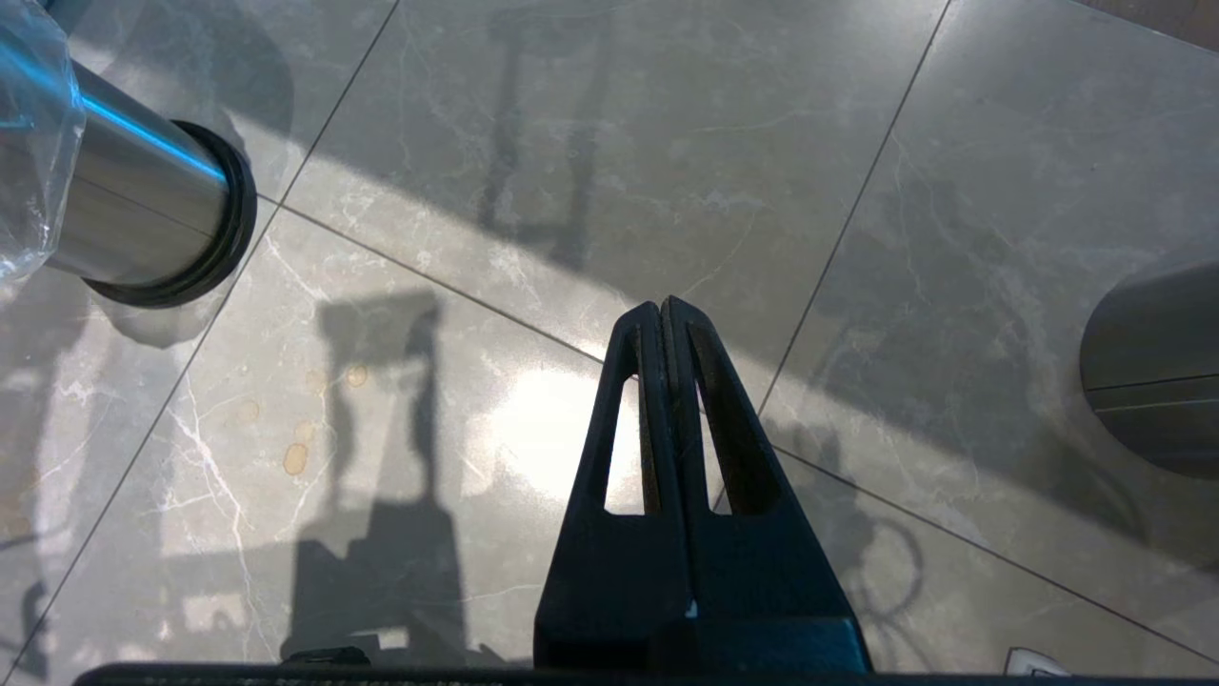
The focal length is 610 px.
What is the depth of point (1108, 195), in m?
0.635
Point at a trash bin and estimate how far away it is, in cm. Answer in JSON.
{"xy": [1149, 353], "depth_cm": 54.2}
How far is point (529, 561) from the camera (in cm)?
62.5
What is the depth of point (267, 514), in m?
0.652
